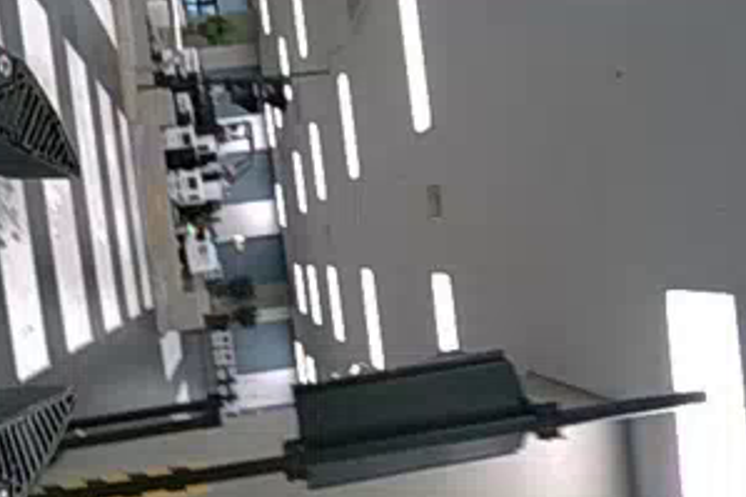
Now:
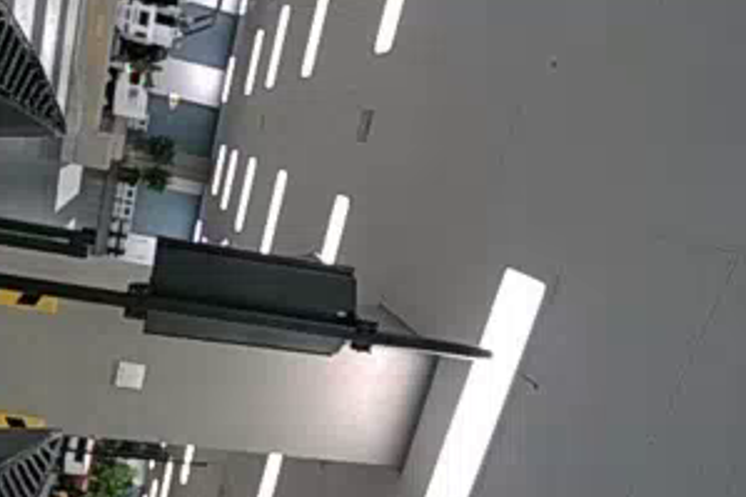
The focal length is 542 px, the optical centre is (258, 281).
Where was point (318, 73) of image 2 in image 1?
[366, 170]
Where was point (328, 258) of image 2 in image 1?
[452, 340]
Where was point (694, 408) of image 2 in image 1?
out of view
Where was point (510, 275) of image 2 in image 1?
[676, 297]
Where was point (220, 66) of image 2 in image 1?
[270, 196]
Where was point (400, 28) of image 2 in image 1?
[433, 104]
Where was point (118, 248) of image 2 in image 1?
[230, 394]
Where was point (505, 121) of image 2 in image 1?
[589, 145]
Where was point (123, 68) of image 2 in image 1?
[187, 231]
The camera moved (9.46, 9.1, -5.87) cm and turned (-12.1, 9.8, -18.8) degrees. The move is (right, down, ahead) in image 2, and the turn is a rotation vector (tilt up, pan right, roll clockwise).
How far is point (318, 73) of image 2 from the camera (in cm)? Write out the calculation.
Same point in image 1: (366, 170)
Lens distortion: small
Corrected for the turn = (366, 170) rotated by (12.1, -9.8, 18.8) degrees = (327, 78)
Disparity in x = 327 − 318 = 9 px, too small to triangulate
Estimated depth ≈ 571.2 cm
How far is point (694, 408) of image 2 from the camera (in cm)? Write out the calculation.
Same point in image 1: out of view, so can't triangulate
Estimated depth ≈ 149.9 cm
